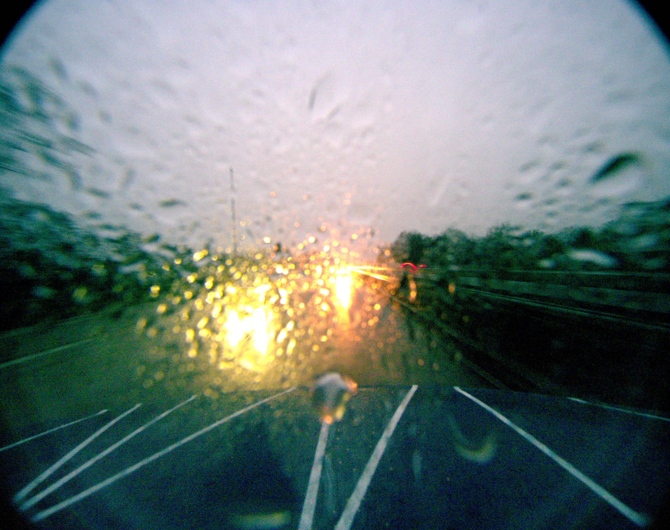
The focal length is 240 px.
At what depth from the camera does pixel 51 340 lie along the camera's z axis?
608 cm

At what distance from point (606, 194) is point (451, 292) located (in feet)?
57.7

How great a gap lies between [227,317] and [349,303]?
483cm

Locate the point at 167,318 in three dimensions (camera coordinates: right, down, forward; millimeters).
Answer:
(-6000, 1811, 8372)

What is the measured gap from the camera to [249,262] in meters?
37.6

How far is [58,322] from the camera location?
808 cm

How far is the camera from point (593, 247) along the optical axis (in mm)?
27184

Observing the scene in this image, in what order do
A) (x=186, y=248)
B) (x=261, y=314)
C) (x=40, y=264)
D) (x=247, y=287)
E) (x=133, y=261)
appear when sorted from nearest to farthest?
(x=261, y=314) < (x=247, y=287) < (x=40, y=264) < (x=133, y=261) < (x=186, y=248)

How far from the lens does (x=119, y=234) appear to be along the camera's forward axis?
3103cm

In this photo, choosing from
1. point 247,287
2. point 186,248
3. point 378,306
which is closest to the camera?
point 378,306

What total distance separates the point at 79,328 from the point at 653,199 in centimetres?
2966

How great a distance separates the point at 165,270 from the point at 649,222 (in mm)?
59590

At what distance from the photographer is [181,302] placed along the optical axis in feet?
40.2

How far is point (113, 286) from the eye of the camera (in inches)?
1302

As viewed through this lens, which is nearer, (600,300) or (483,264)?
(600,300)

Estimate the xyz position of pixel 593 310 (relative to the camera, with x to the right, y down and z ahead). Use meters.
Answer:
(7.25, 1.21, 6.65)

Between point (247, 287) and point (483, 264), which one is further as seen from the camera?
point (483, 264)

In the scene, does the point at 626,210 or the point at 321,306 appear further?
the point at 626,210

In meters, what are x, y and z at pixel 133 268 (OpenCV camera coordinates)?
(-30.14, 0.11, 35.00)

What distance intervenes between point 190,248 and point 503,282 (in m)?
58.3

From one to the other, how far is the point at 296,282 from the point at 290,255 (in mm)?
36297

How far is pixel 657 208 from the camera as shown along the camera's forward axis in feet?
49.4

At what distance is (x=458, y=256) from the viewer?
66392mm
